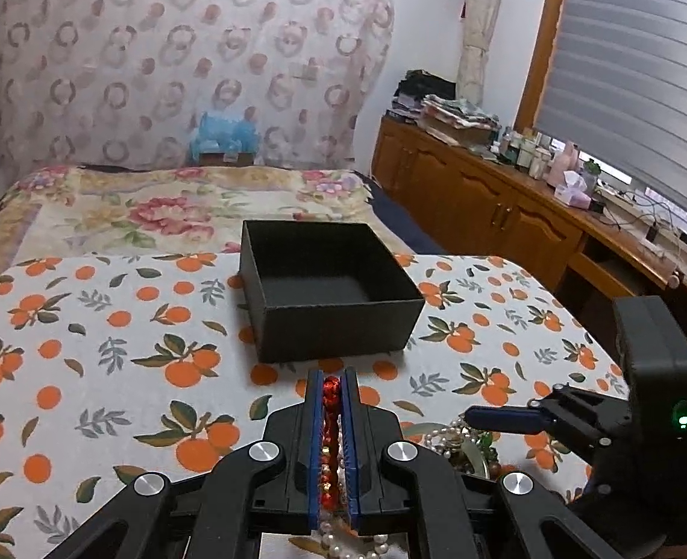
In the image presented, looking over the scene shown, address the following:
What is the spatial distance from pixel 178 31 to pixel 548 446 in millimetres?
2160

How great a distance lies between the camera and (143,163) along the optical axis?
1803 mm

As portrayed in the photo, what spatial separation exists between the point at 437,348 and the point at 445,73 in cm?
237.6

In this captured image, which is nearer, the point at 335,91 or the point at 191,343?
the point at 191,343

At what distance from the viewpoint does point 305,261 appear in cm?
37.2

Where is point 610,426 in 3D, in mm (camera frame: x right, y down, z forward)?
(152, 82, 158)

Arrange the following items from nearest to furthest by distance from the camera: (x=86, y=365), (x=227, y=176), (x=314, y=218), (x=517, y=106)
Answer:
1. (x=86, y=365)
2. (x=314, y=218)
3. (x=227, y=176)
4. (x=517, y=106)

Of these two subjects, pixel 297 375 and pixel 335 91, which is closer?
pixel 297 375

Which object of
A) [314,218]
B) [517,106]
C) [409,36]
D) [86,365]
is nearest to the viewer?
[86,365]

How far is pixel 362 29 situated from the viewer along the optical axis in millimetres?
1839

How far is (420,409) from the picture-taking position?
0.881ft

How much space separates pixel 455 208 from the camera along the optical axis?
5.795 feet

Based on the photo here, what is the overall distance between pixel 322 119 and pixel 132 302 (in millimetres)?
2044

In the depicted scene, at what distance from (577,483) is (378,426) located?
25.9cm

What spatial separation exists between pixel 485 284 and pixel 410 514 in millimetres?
430

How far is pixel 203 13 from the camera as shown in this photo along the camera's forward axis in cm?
148.5

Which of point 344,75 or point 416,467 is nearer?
point 416,467

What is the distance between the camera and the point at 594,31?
127.1 centimetres

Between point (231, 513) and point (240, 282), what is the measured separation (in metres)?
0.30

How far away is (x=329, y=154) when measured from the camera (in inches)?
86.65

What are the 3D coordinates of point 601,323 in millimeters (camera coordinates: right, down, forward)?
(1024, 168, 1206)

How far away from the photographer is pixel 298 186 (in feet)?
4.63

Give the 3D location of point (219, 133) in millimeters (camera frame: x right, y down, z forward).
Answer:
(-683, -816, 1872)
